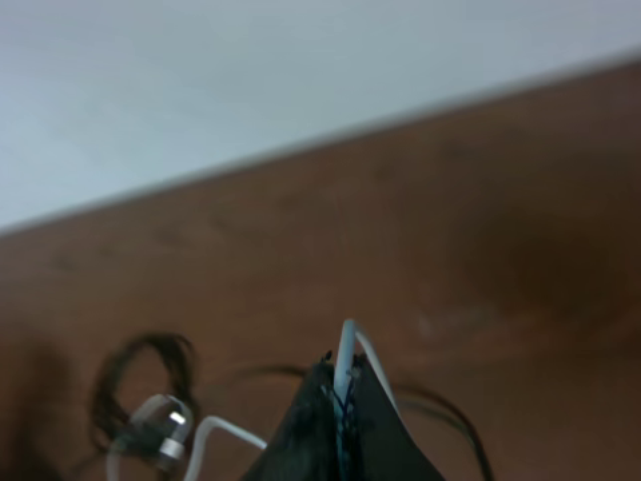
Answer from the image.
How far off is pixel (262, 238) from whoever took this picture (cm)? About 57.5cm
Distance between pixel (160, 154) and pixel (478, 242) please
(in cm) About 46.9cm
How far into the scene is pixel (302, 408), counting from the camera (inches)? About 2.8in
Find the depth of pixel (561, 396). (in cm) About 36.6cm
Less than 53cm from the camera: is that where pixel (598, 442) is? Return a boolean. True
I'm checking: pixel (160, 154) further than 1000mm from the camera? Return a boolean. False
